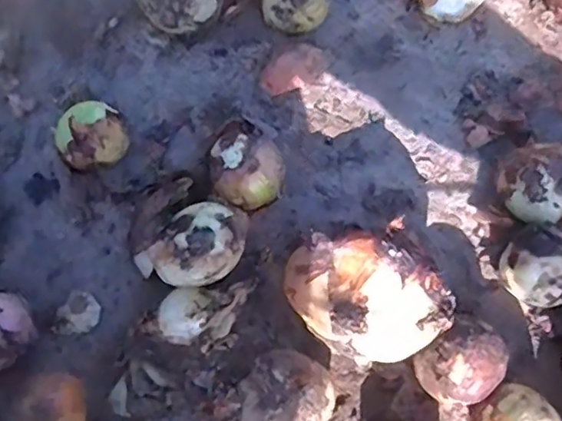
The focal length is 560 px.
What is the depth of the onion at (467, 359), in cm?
39.9
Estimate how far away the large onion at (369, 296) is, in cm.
40.4
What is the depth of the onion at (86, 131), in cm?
44.6
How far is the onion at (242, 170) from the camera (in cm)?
43.7
